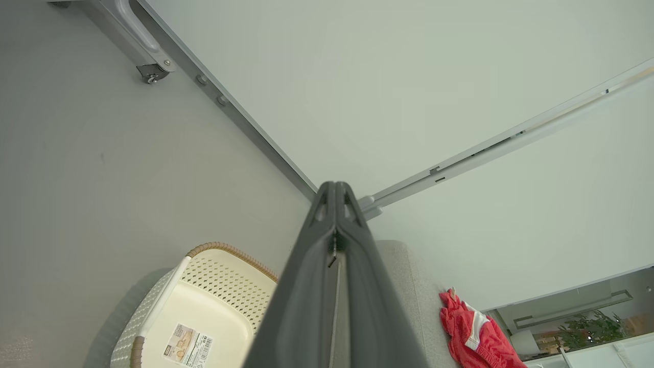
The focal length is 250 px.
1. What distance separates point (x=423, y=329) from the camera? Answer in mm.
540 mm.
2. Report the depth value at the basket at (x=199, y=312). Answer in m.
0.49 m.
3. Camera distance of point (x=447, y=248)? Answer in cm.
109 cm.
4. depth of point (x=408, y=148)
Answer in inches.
33 in.
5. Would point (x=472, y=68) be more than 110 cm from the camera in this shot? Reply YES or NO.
NO.
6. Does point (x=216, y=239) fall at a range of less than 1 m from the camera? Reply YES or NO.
YES.
